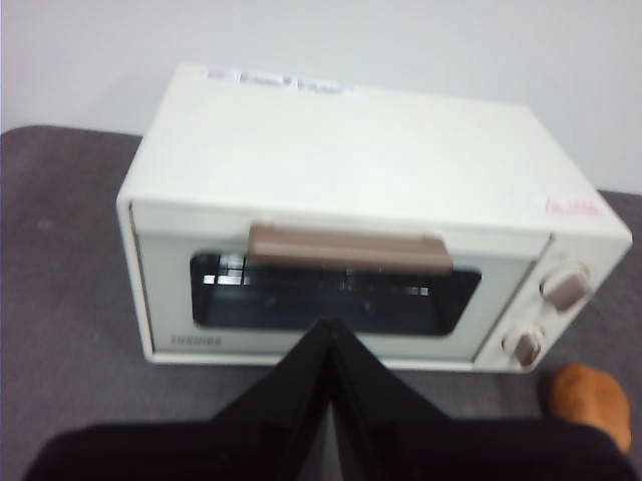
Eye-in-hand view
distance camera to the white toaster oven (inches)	11.8
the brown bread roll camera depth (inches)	16.3
